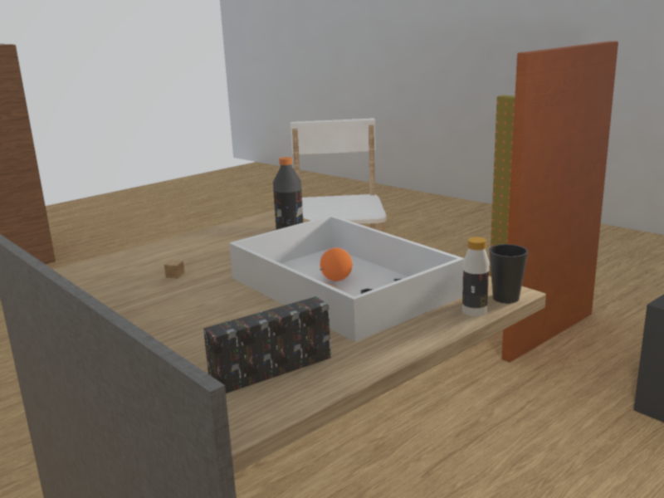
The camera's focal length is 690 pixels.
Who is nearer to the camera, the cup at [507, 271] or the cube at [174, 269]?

the cup

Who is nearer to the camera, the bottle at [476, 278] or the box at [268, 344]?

the box

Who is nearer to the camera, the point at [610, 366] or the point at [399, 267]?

the point at [399, 267]

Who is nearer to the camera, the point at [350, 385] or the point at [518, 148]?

the point at [350, 385]

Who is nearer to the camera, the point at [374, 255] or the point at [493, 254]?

the point at [493, 254]

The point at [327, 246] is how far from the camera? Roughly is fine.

~152cm

